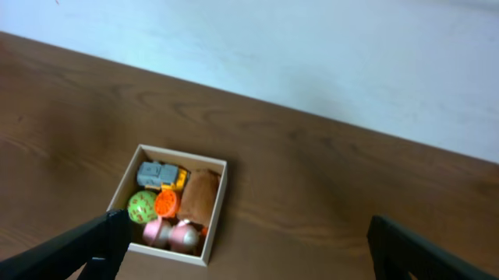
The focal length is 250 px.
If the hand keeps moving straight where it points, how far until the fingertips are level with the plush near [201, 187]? 342mm
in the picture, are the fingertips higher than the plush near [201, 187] no
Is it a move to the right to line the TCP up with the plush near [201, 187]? no
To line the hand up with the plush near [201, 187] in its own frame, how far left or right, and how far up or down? 92mm left, 222mm down
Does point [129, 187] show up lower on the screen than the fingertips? no
